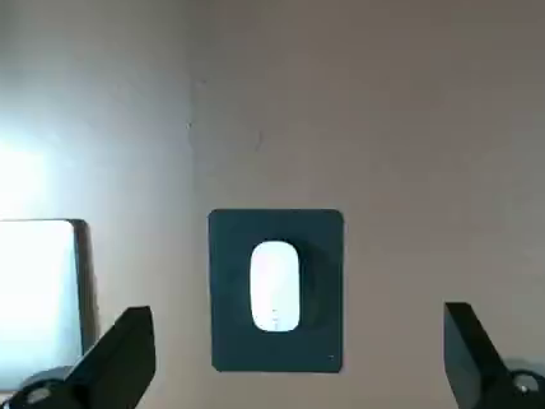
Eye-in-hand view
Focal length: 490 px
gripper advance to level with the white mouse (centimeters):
41
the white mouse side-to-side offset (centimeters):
6 to the left
